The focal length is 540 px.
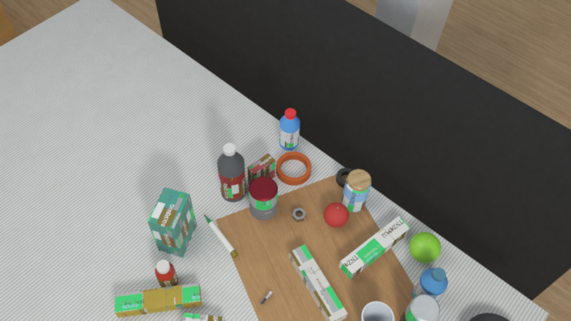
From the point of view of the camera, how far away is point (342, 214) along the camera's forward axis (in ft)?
4.517

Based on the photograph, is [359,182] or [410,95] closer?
[359,182]

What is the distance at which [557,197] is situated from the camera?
1.380 metres

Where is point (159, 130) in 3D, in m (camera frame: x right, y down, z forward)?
(-0.374, -0.088, 1.583)

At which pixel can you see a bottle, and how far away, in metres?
(166, 274), 1.251 metres

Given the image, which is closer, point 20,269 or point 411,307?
point 411,307

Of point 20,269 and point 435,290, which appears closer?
point 435,290

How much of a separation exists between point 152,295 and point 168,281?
4.9 centimetres

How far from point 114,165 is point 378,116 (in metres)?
0.806

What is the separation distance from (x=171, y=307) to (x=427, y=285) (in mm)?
600

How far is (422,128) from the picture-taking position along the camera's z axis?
156.9cm

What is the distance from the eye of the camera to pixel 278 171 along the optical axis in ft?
4.879

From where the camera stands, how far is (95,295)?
1298mm

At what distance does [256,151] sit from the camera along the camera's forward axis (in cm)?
155.1

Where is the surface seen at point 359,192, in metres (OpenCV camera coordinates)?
(0.187, 0.082, 1.360)

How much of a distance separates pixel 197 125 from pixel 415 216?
83.4cm

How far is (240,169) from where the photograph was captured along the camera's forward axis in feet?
4.403

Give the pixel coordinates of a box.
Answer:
(374,247)

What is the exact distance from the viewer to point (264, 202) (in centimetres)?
134.3

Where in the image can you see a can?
(263, 198)
